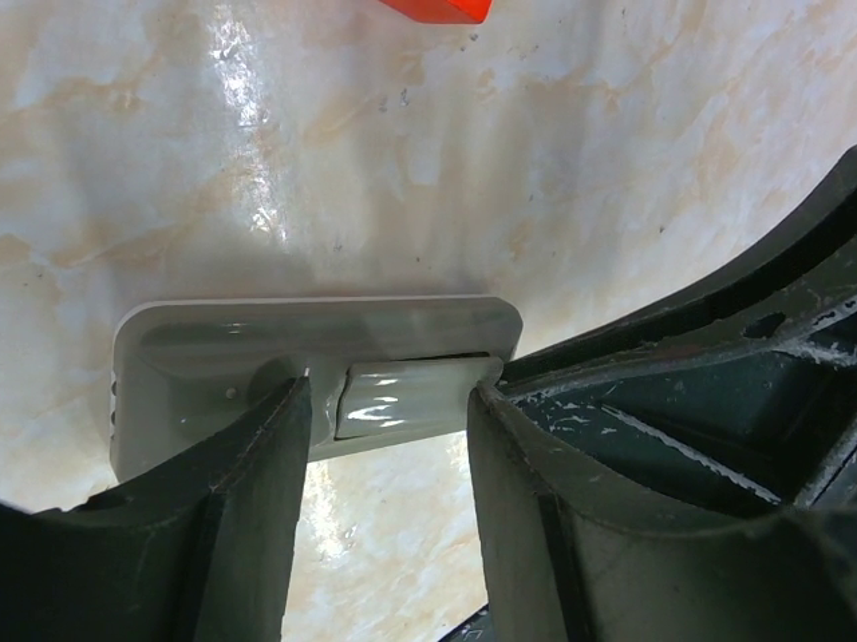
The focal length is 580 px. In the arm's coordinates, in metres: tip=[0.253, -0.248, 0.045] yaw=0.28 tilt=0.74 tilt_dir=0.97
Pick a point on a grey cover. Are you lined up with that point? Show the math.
Grey cover: pixel (409, 407)
Spot straight below the gripper: (359, 378)
Offset right in the image ≈ 0.016 m
Offset up in the image ≈ -0.015 m
Image right, in the arm's axes = (cos(yaw), sin(yaw)) = (cos(0.28), sin(0.28)) = (0.961, 0.276)
Image up, in the arm's axes = (-sin(yaw), cos(yaw)) = (-0.276, 0.961)
Move = offset right × image right + offset up × image up = 0.016 × (0.961, 0.276) + (-0.015) × (-0.276, 0.961) = (0.020, -0.010) m
Goal = tip + move = (0.253, -0.248) + (0.020, -0.010) = (0.273, -0.258) m
Distance to move = √(0.020² + (-0.010)²) = 0.022 m
Lined up (within 0.02 m)? 0.022 ≥ 0.02, so no
